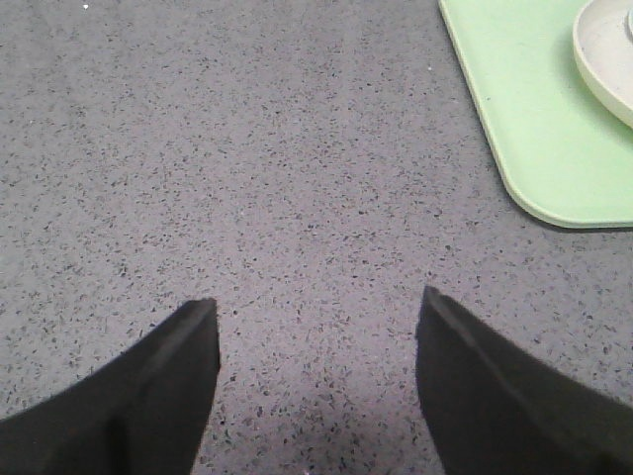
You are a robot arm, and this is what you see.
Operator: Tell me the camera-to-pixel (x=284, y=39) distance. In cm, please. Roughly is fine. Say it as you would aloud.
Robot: Thirty-nine centimetres.
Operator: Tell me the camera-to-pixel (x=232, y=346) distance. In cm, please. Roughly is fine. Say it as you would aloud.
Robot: Twenty-four centimetres.
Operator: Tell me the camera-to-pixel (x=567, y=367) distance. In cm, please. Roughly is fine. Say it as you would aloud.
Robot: Twenty-four centimetres.
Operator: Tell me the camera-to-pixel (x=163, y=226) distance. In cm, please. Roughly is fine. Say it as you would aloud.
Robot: Twenty-eight centimetres.
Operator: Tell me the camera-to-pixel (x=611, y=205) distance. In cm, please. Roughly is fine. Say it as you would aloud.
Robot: Twenty-nine centimetres.
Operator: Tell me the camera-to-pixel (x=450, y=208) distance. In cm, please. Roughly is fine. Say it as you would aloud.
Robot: Twenty-nine centimetres.
